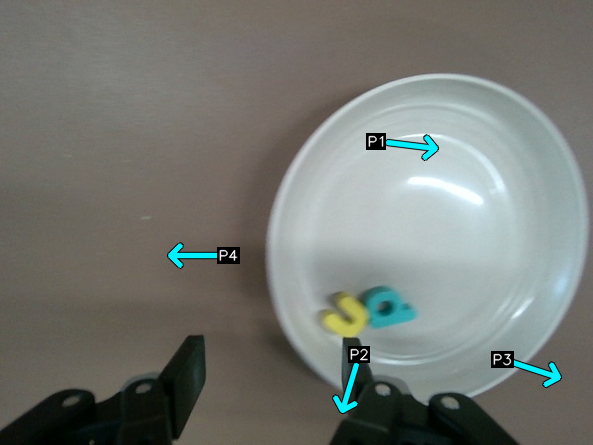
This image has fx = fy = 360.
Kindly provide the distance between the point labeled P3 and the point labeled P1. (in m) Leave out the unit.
0.20
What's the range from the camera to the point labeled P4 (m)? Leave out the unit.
0.21
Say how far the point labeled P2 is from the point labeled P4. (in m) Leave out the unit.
0.15
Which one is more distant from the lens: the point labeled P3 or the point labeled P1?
point labeled P3
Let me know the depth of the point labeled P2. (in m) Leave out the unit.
0.24
